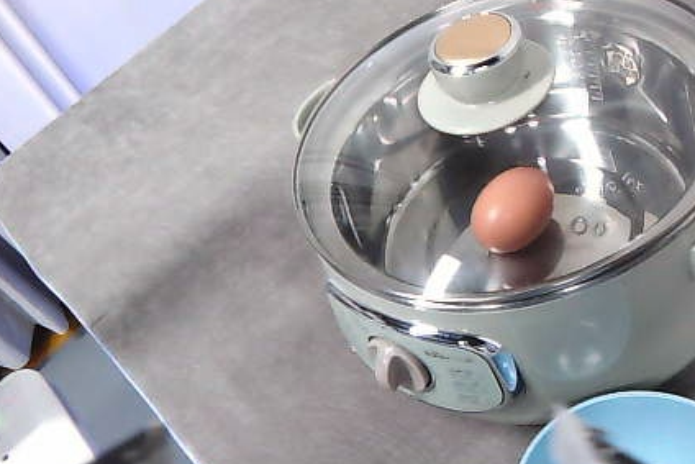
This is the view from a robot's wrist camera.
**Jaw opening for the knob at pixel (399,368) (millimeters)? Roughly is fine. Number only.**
33

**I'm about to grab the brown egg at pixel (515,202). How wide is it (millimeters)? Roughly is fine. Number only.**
54

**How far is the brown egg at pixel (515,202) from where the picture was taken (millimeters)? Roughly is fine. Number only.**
429

